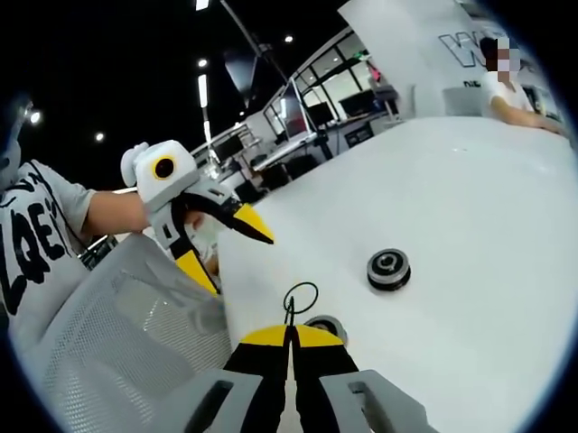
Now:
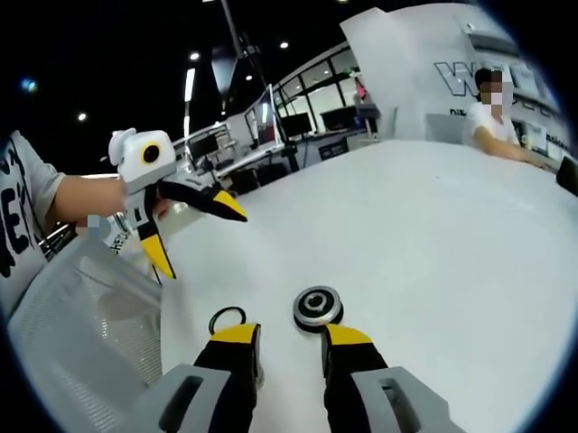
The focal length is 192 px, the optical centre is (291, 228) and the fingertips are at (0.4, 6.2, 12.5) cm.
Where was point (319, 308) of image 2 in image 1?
[390, 267]
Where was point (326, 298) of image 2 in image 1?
[396, 258]
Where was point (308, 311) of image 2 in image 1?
[381, 270]
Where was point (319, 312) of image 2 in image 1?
[390, 271]
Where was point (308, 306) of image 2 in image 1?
[381, 266]
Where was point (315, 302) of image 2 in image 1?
[387, 262]
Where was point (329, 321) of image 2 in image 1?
[399, 280]
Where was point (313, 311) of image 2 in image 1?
[386, 270]
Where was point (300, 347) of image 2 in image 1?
[376, 306]
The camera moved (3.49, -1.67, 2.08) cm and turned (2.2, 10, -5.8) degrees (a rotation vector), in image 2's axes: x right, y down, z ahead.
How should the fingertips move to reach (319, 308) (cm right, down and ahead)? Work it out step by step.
Same point in image 1: (390, 267)
Lens distortion: large, but it mostly cancels out here
With the camera's turn undone = (390, 267) rotated by (-2.2, -10, 5.8) degrees = (347, 279)
Shift in y = 279 - 308 = -29 px
Pixels from centre = 279 - 228 = 51 px
Depth = (focal length × move down - pixels from centre × move ahead) / shift = (192 × (-1.67) - 51 × 2.08) / (-29) = (-320.64 - 106.08) / (-29) = -426.72 / (-29) = 14.7 cm
Right of the camera ≈ 2.3 cm
Down from the camera ≈ 6.6 cm
From the fingertips = (right, down, depth) - fingertips = (2.3, 6.6, 14.7) - (0.4, 6.2, 12.5) = (1.9, 0.4, 2.2) cm
Between the fingers? no
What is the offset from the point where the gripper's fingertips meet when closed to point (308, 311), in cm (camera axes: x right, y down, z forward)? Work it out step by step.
Same point in image 1: (381, 270)
Lens distortion: too large to triangulate
Depth ≈ 14.5 cm
Right of the camera ≈ 1.4 cm
Down from the camera ≈ 6.7 cm
From the fingertips = (right, down, depth) - fingertips = (1.4, 6.7, 14.5) - (0.4, 6.2, 12.5) = (1.0, 0.5, 2.0) cm
Between the fingers? no
